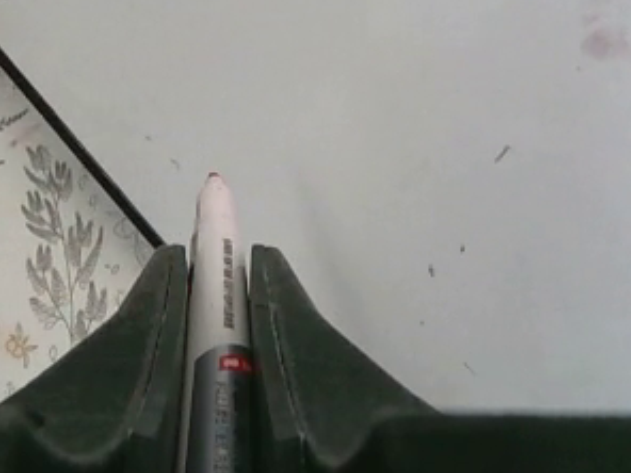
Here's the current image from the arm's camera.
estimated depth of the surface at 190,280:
5 inches
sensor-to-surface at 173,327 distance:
4 inches
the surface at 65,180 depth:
15 inches
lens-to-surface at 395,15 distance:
10 inches
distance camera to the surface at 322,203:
11 inches
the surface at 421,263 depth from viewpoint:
11 inches
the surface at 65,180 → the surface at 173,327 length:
11 inches
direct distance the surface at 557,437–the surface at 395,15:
9 inches
